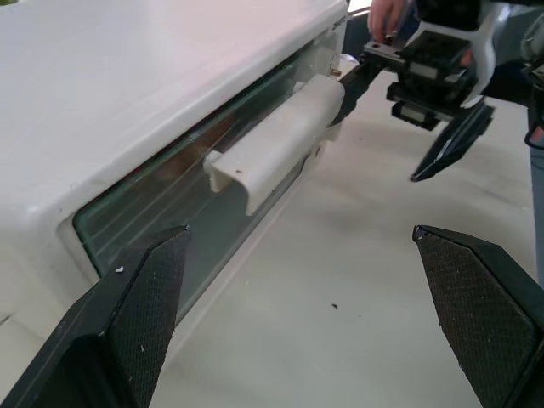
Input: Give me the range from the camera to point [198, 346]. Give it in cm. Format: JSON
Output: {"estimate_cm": 25}
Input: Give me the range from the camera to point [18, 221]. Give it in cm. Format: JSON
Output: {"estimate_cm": 11}
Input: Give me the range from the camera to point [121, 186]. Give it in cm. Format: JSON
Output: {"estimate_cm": 14}
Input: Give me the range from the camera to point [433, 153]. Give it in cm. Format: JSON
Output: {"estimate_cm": 21}
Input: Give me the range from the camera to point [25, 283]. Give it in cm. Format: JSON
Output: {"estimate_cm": 14}
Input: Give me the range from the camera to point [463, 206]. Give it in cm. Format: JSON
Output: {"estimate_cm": 38}
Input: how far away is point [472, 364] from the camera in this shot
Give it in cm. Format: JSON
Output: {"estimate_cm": 7}
